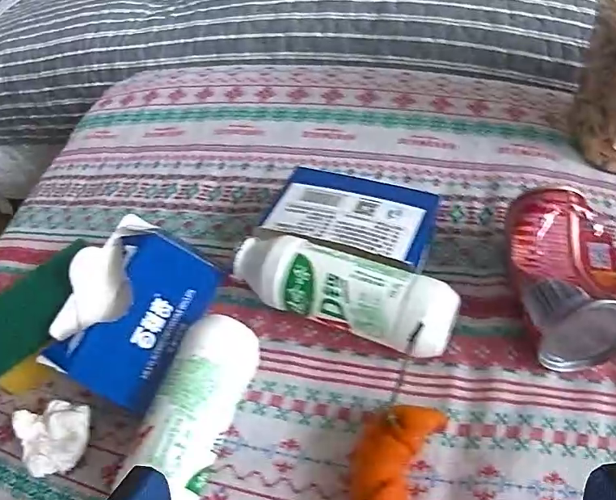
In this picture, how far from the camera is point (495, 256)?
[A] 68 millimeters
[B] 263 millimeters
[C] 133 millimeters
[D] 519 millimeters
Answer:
B
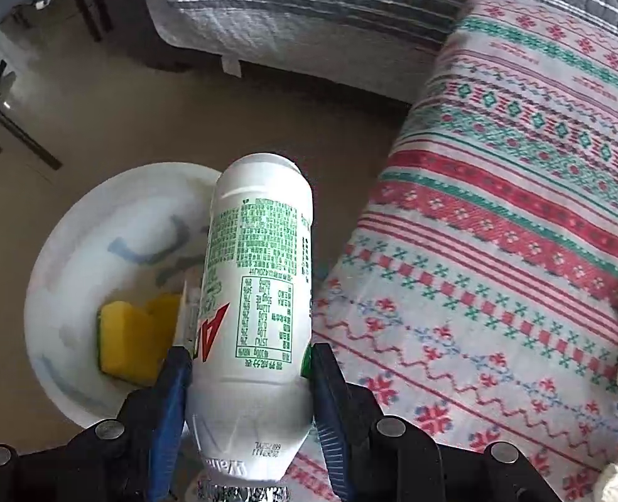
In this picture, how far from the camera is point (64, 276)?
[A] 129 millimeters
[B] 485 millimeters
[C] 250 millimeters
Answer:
C
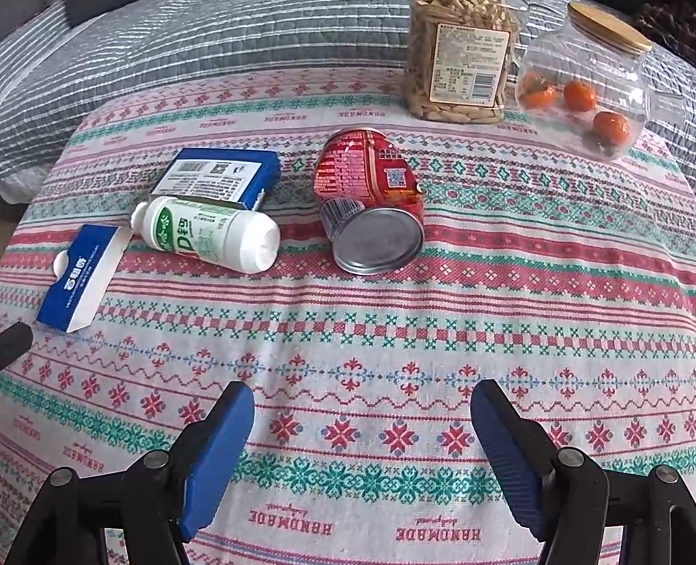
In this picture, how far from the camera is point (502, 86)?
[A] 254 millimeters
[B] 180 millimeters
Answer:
A
